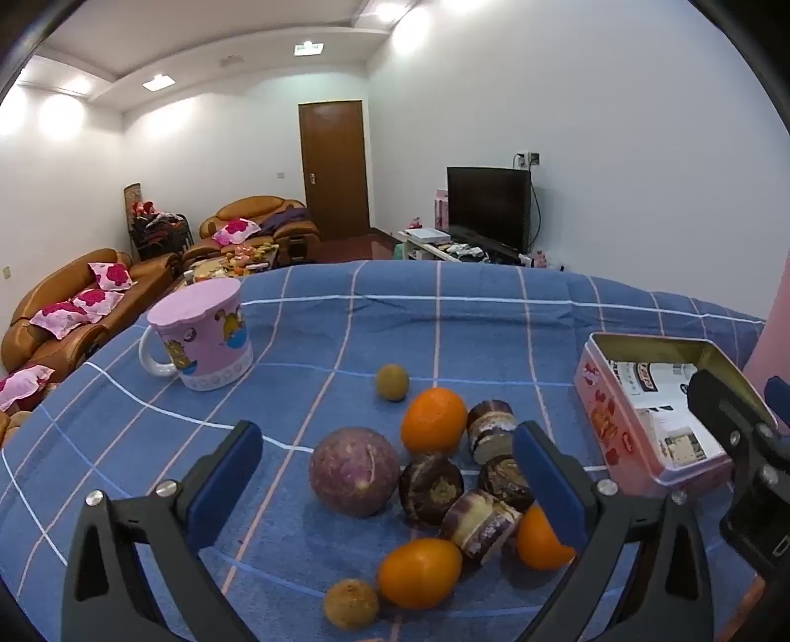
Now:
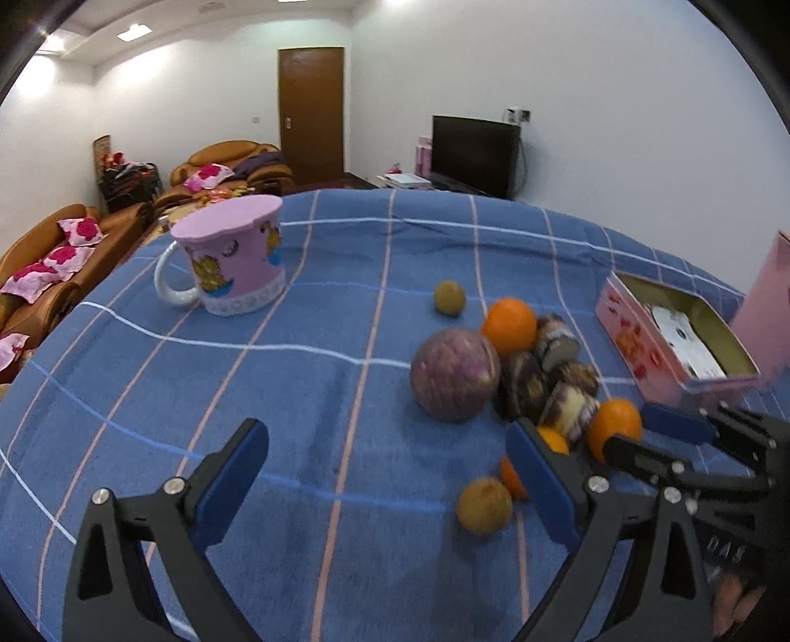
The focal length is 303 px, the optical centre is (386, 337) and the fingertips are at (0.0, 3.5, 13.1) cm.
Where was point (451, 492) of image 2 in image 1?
[332, 581]
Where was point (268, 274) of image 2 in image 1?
[229, 356]
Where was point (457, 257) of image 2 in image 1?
[417, 333]
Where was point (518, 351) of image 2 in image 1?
[431, 450]
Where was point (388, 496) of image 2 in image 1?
[276, 572]
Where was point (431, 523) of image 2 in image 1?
[307, 603]
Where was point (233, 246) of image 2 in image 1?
[192, 333]
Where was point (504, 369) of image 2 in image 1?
[408, 471]
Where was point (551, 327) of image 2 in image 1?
[486, 418]
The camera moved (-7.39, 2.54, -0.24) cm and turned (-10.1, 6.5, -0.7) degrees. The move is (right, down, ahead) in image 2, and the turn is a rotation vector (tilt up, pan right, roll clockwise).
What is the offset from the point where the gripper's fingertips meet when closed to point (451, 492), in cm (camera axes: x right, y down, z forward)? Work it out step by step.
In image 1: (332, 581)
Lens distortion: too large to triangulate
Estimated depth ≈ 13.1 cm
Right of the camera ≈ 3.2 cm
Down from the camera ≈ 7.5 cm
From the fingertips = (right, down, depth) - fingertips = (3.2, 7.5, 13.1) - (0.0, 3.5, 13.1) = (3.2, 4.0, 0.0) cm
Would the fingertips close on that exact spot? no
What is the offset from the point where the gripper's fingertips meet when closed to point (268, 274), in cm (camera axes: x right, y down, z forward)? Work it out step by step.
In image 1: (229, 356)
Lens distortion: too large to triangulate
Estimated depth ≈ 23.7 cm
Right of the camera ≈ -9.9 cm
Down from the camera ≈ -5.3 cm
From the fingertips = (right, down, depth) - fingertips = (-9.9, -5.3, 23.7) - (0.0, 3.5, 13.1) = (-9.9, -8.8, 10.6) cm
Would the fingertips close on that exact spot? no
